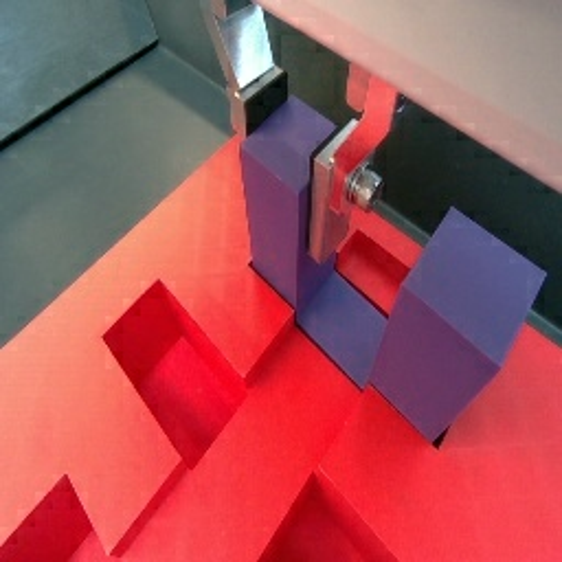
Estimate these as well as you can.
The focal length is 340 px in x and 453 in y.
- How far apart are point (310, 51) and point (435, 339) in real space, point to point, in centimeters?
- About 21.6 cm apart.
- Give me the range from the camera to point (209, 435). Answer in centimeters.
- I'd estimate 18.3 cm.
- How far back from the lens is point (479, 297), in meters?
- Maybe 0.098 m.
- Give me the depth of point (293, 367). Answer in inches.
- 6.2 in.
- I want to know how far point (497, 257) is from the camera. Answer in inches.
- It's about 4.1 in away.
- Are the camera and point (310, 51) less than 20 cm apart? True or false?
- false
